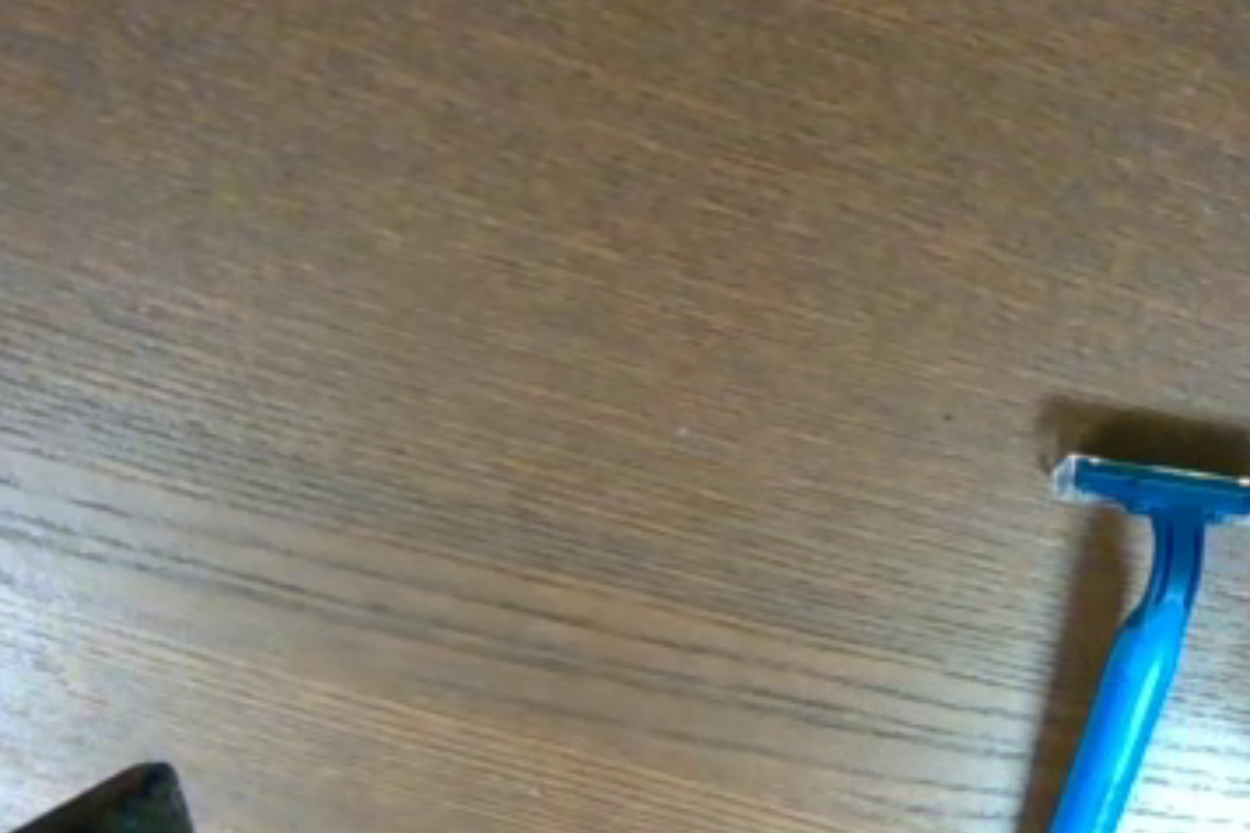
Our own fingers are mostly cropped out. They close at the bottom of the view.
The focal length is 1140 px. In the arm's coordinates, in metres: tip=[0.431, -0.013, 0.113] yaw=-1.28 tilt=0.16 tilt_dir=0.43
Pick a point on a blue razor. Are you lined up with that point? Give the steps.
Blue razor: at (1192, 502)
Spot straight below the gripper: (766, 407)
Offset right in the picture ≈ 0.076 m
Offset up in the picture ≈ -0.013 m
Picture right, in the arm's axes = (cos(yaw), sin(yaw)) = (cos(-1.28), sin(-1.28)) = (0.287, -0.958)
Picture up, in the arm's axes = (-sin(yaw), cos(yaw)) = (0.958, 0.287)
Move = offset right × picture right + offset up × picture up = 0.076 × (0.287, -0.958) + (-0.013) × (0.958, 0.287) = (0.009, -0.077) m
Goal = tip + move = (0.431, -0.013) + (0.009, -0.077) = (0.440, -0.090) m
Distance to move = √(0.009² + (-0.077)²) = 0.078 m
Lined up (within 0.02 m)? 0.078 ≥ 0.02, so no
